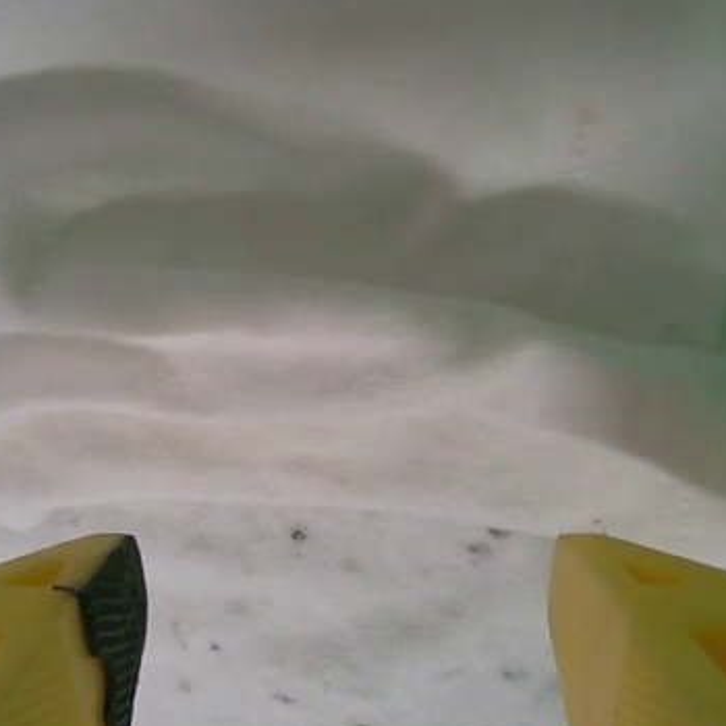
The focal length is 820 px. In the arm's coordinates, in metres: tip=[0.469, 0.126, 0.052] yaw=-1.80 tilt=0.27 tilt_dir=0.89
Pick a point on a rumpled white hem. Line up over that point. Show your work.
Rumpled white hem: pixel (361, 403)
Where the gripper would land: (401, 412)
Error right in the picture ≈ -0.006 m
Error up in the picture ≈ 0.001 m
Picture right, in the arm's axes = (cos(yaw), sin(yaw)) = (cos(-1.80), sin(-1.80)) = (-0.227, -0.974)
Picture up, in the arm's axes = (-sin(yaw), cos(yaw)) = (0.974, -0.227)
Move = error right × picture right + error up × picture up = -0.006 × (-0.227, -0.974) + 0.001 × (0.974, -0.227) = (0.002, 0.006) m
New position = tip + move = (0.469, 0.126) + (0.002, 0.006) = (0.471, 0.132) m
Length of the move = √(0.002² + 0.006²) = 0.006 m
Already lined up (within 0.02 m)? 0.006 < 0.02, so yes
